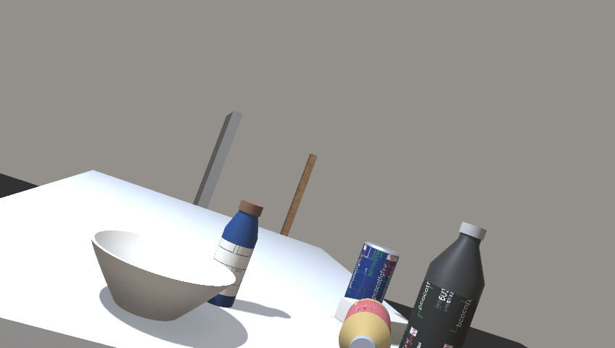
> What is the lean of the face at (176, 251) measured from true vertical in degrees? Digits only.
33
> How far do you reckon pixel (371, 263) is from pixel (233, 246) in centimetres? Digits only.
31.8
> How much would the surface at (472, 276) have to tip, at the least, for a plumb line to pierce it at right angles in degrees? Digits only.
63
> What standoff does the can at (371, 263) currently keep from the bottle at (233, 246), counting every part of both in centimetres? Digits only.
27.6
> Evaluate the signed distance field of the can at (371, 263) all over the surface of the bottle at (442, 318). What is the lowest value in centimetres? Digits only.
21.2
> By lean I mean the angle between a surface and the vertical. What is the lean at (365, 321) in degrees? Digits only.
56
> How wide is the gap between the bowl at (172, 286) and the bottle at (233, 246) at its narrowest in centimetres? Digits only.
2.3
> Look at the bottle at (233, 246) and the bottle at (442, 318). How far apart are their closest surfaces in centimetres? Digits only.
21.2
